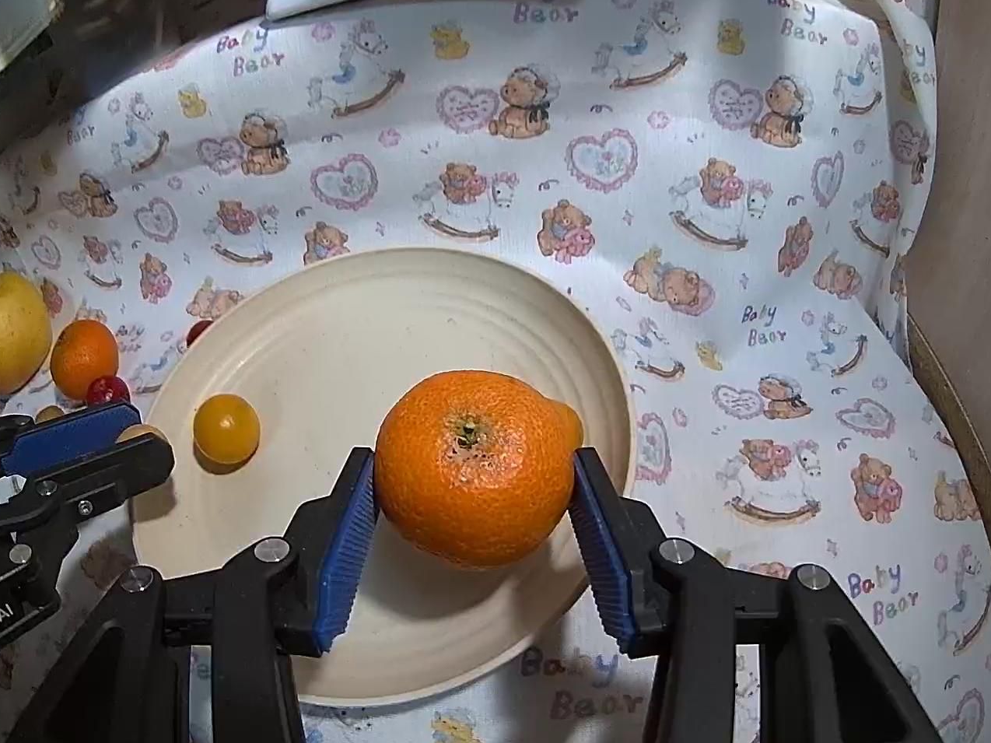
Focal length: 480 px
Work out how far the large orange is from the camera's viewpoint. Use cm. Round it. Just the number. 10
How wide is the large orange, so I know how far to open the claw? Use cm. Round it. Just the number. 5
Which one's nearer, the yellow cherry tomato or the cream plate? yellow cherry tomato
